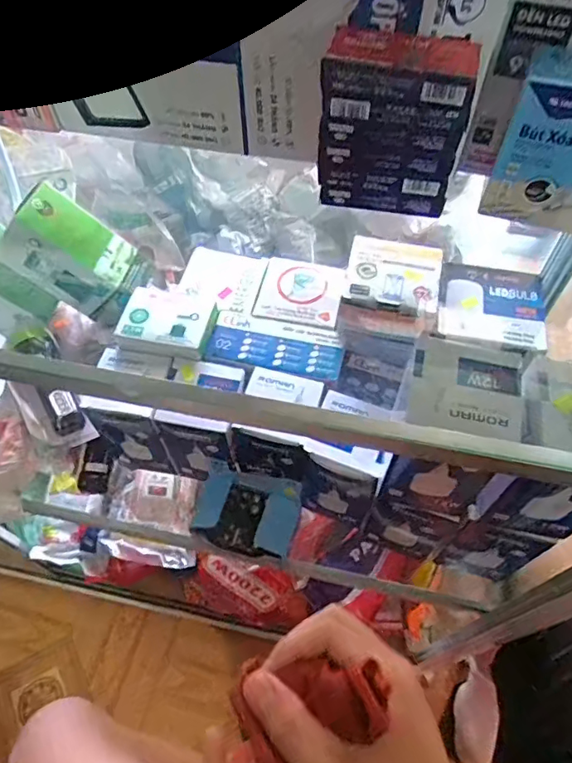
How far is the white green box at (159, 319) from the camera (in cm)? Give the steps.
Edge pixels: (121, 314), (211, 328)
Real size: about 10.8 cm
Apparent size = sqrt((211 - 121)^2 + (328 - 314)^2) = 91 px
Focal length: about 520 px
Distance from the camera = focal length * real size / apparent size = 520 * 10.8 / 91 = 61.7 cm
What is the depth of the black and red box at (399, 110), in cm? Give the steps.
Edge pixels: (398, 33), (398, 214)
Real size: about 13.6 cm
Apparent size = 214 - 33 = 181 px
Distance from the camera = focal length * real size / apparent size = 520 * 13.6 / 181 = 39.1 cm
